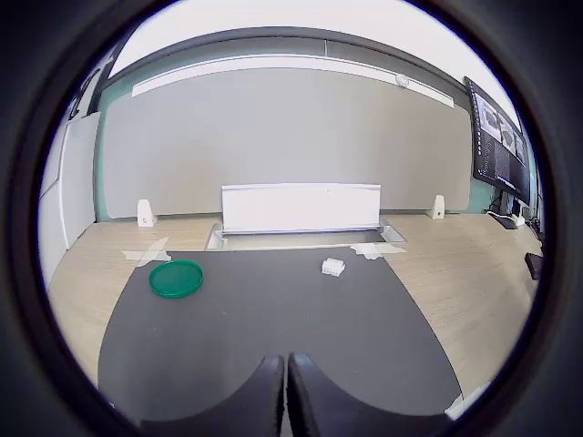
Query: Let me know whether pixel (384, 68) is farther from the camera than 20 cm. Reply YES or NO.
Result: YES
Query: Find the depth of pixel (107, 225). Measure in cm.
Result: approximately 46.9 cm
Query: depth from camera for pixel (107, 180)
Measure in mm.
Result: approximately 426 mm
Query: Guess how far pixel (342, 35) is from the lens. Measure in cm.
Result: approximately 36.4 cm
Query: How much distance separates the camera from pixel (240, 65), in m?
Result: approximately 0.377 m
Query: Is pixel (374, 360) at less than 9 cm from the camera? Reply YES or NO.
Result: NO
